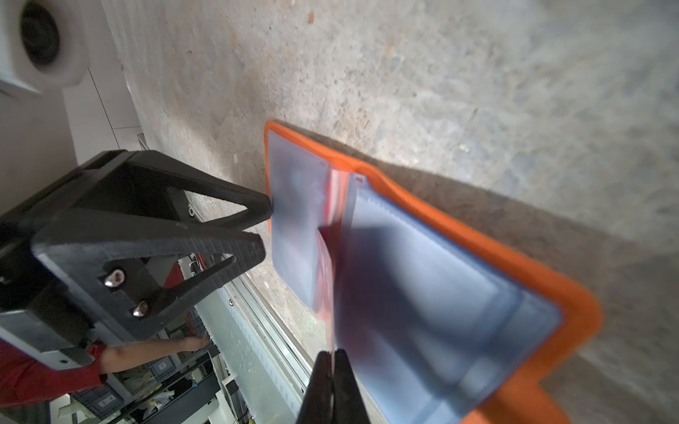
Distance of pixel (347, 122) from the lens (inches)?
3.7
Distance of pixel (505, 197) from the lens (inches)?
2.5
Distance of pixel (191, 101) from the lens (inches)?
8.6
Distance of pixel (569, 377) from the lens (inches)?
2.6
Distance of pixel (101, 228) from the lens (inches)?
3.7
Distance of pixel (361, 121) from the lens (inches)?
3.5
